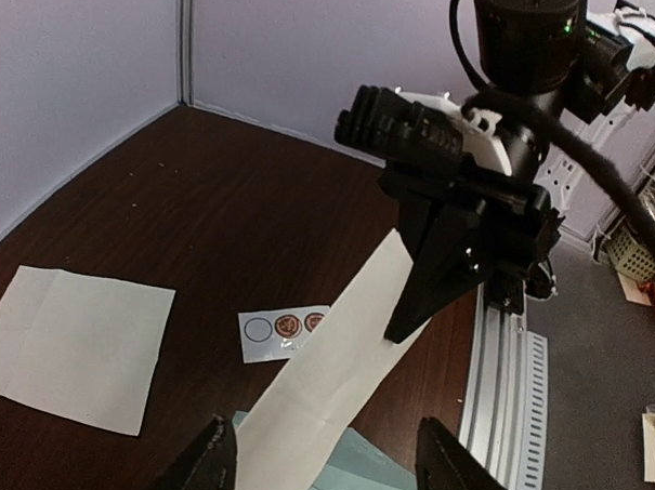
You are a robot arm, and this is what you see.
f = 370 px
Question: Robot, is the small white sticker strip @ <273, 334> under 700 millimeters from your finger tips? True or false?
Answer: true

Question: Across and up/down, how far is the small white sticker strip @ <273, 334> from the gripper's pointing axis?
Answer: 62 millimeters to the left, then 177 millimeters down

